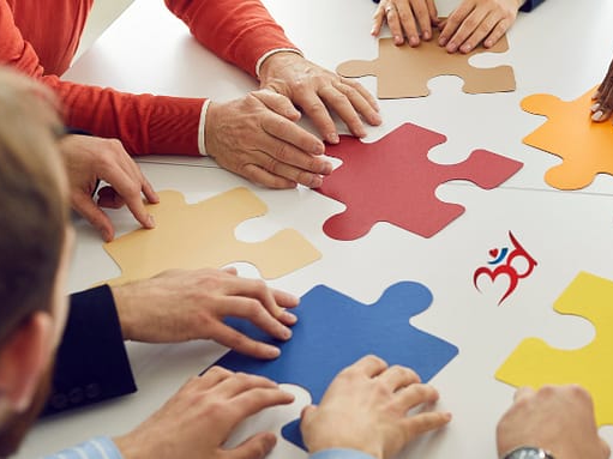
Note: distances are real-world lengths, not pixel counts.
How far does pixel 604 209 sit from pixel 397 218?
287mm

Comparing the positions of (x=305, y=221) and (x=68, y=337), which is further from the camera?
(x=305, y=221)

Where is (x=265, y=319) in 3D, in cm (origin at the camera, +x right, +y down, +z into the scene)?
(-5, 11, 120)

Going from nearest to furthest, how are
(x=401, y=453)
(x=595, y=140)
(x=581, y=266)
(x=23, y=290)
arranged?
(x=23, y=290), (x=401, y=453), (x=581, y=266), (x=595, y=140)

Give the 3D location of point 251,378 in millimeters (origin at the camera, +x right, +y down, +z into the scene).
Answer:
(-62, 169, 1135)

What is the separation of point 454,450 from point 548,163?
0.56 meters

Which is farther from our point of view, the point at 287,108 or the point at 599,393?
the point at 287,108

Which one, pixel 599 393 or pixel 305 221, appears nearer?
pixel 599 393

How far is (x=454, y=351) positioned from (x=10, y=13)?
0.96m

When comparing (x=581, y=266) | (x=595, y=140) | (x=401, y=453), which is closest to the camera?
(x=401, y=453)

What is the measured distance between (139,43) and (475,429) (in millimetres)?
1098

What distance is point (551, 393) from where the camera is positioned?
1055 mm

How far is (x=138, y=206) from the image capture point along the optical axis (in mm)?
1417

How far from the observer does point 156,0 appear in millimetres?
1994

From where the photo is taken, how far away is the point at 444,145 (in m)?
1.50

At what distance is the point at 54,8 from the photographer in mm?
1876

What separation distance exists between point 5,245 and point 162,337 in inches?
21.3

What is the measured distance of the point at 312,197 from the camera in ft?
4.75

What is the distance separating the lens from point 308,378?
3.80 feet

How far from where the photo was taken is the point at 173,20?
75.8 inches

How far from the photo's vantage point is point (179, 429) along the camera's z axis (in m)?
1.07

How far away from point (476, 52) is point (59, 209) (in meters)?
1.14

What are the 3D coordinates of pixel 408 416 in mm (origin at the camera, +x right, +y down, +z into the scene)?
(113, 207, 1087)
